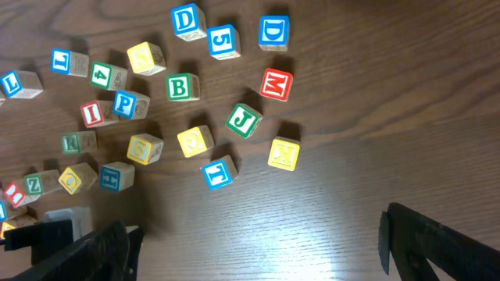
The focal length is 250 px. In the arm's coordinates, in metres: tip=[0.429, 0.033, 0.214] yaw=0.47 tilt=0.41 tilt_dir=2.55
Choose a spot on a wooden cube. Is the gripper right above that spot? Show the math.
Wooden cube: at (79, 176)
Going straight down, the gripper lands at: (285, 159)
Offset right in the image ≈ -0.281 m
Offset up in the image ≈ -0.034 m
Image right, in the arm's axes = (cos(yaw), sin(yaw)) = (cos(0.47), sin(0.47)) = (0.892, 0.453)
Image up, in the arm's axes = (-sin(yaw), cos(yaw)) = (-0.453, 0.892)
Move = offset right · image right + offset up · image up = -0.281 · (0.892, 0.453) + (-0.034) · (-0.453, 0.892) = (-0.235, -0.158) m
Goal = tip + move = (0.429, 0.033) + (-0.235, -0.158) = (0.194, -0.125) m
Distance to move = √((-0.235)² + (-0.158)²) = 0.283 m
Lined up (within 0.02 m)? 0.283 ≥ 0.02, so no
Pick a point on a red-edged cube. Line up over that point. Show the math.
Red-edged cube: at (278, 79)
Going straight down, the gripper lands at: (285, 159)
Offset right in the image ≈ -0.007 m
Offset up in the image ≈ 0.087 m
Image right, in the arm's axes = (cos(yaw), sin(yaw)) = (cos(0.47), sin(0.47)) = (0.892, 0.453)
Image up, in the arm's axes = (-sin(yaw), cos(yaw)) = (-0.453, 0.892)
Move = offset right · image right + offset up · image up = -0.007 · (0.892, 0.453) + 0.087 · (-0.453, 0.892) = (-0.046, 0.074) m
Goal = tip + move = (0.429, 0.033) + (-0.046, 0.074) = (0.383, 0.107) m
Distance to move = √((-0.046)² + 0.074²) = 0.087 m
Lined up before the move (within 0.02 m)? 0.087 ≥ 0.02, so no
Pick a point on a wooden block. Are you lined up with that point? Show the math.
Wooden block: at (117, 171)
Going straight down, the gripper lands at: (285, 159)
Offset right in the image ≈ -0.216 m
Offset up in the image ≈ -0.024 m
Image right, in the arm's axes = (cos(yaw), sin(yaw)) = (cos(0.47), sin(0.47)) = (0.892, 0.453)
Image up, in the arm's axes = (-sin(yaw), cos(yaw)) = (-0.453, 0.892)
Move = offset right · image right + offset up · image up = -0.216 · (0.892, 0.453) + (-0.024) · (-0.453, 0.892) = (-0.182, -0.119) m
Goal = tip + move = (0.429, 0.033) + (-0.182, -0.119) = (0.247, -0.086) m
Distance to move = √((-0.182)² + (-0.119)²) = 0.217 m
Lined up (within 0.02 m)? 0.217 ≥ 0.02, so no
